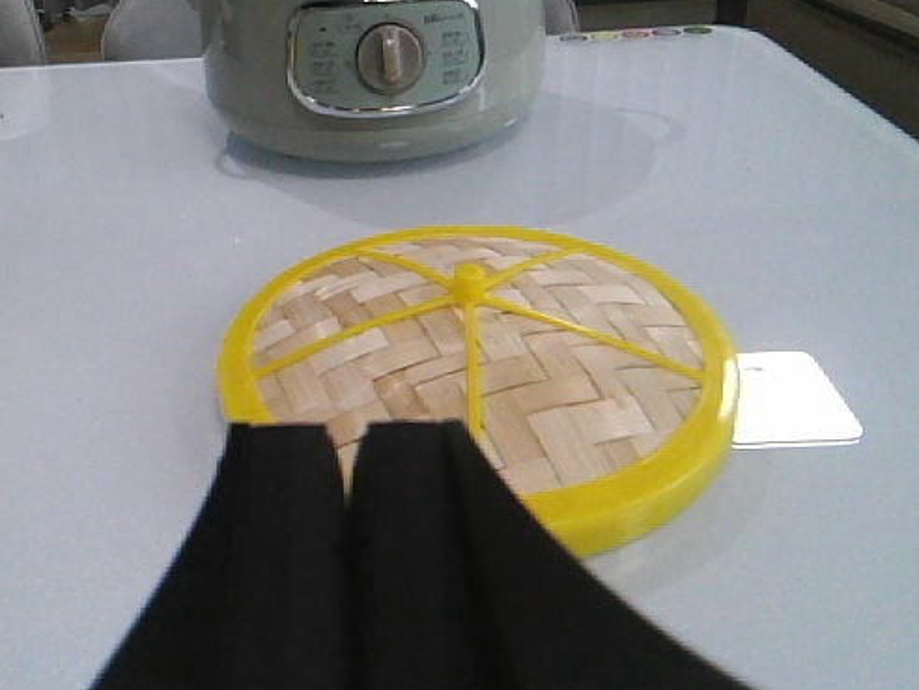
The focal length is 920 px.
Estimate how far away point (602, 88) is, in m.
0.738
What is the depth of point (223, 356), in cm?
40.7
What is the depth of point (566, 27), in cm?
90.6
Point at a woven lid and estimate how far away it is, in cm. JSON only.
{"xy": [591, 374], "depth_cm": 36.2}
